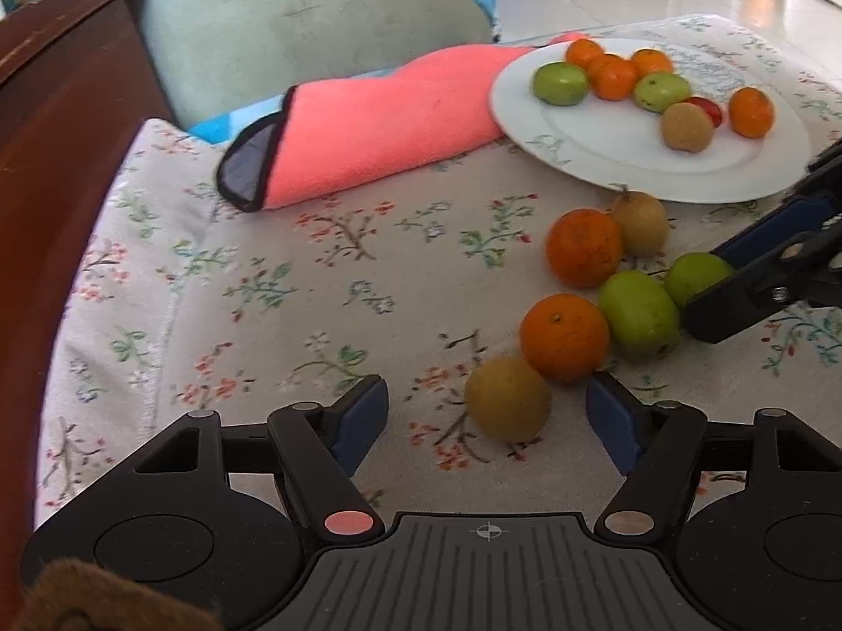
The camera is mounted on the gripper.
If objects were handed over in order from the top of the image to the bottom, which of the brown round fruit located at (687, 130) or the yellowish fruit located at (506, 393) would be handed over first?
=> the brown round fruit
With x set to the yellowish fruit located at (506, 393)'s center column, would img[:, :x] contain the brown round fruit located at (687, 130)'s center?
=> no
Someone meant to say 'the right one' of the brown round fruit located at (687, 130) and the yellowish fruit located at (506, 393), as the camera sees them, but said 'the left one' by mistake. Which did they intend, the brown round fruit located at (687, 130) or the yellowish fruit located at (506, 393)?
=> the brown round fruit
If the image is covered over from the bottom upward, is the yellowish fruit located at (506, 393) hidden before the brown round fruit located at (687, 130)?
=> yes
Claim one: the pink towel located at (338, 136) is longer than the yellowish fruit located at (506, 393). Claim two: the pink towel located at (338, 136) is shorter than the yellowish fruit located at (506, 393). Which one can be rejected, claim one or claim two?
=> claim two
